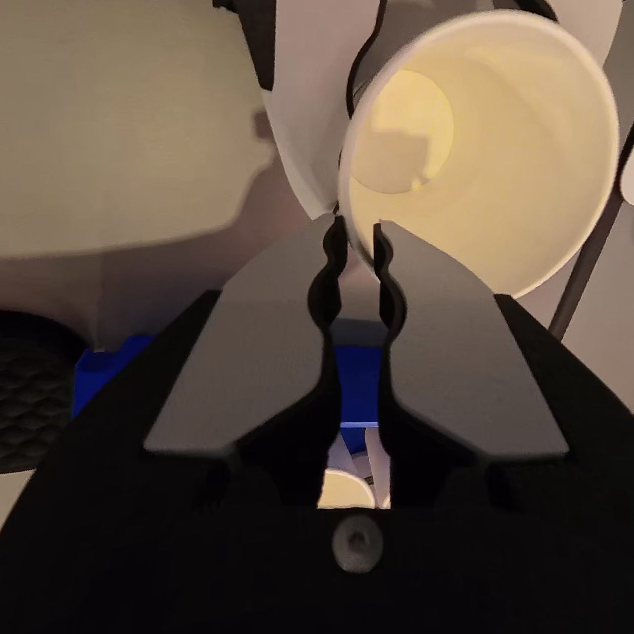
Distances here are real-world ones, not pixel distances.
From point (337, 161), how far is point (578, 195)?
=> 85 mm.
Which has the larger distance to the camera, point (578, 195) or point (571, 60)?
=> Point (578, 195).
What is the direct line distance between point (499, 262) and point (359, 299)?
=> 185 mm.
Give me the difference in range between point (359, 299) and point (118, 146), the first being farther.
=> 85 mm.
